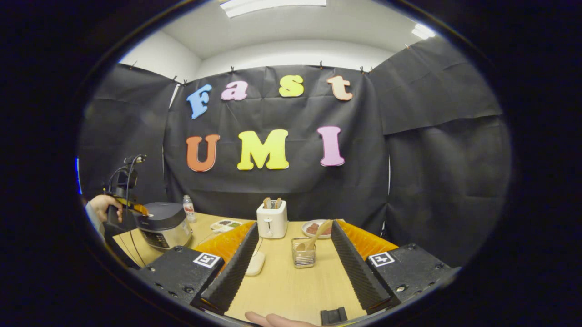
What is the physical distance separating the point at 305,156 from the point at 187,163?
87.9 cm

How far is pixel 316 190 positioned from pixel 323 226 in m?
0.503

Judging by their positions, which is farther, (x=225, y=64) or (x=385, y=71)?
(x=225, y=64)

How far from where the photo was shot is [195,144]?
0.921m

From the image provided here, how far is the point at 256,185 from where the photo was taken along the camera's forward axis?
3.058 ft

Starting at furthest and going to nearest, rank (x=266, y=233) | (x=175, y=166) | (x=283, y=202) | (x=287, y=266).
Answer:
(x=175, y=166), (x=283, y=202), (x=266, y=233), (x=287, y=266)

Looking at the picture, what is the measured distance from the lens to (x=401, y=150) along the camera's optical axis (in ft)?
2.503

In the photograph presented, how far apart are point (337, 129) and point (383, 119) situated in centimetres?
40.5

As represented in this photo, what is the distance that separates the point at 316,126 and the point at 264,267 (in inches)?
37.33

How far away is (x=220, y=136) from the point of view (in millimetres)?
948

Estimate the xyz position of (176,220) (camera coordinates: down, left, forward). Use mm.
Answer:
(226, 427, 372)

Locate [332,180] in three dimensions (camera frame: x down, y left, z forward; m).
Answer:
(0.099, -0.260, 0.923)

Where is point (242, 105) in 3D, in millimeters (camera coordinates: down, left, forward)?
(-530, 383, 974)

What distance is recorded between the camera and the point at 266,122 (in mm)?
979

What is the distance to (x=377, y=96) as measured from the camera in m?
0.932

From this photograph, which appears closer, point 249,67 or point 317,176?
point 317,176

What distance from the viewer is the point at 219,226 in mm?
665

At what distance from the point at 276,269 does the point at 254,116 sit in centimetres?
102.7

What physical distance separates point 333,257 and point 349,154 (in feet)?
2.403

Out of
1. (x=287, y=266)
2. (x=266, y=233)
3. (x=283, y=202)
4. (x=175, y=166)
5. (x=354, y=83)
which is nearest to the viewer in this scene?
(x=287, y=266)

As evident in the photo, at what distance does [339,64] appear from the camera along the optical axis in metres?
1.037

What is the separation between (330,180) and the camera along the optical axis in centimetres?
92.3

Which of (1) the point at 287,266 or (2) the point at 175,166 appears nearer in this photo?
(1) the point at 287,266
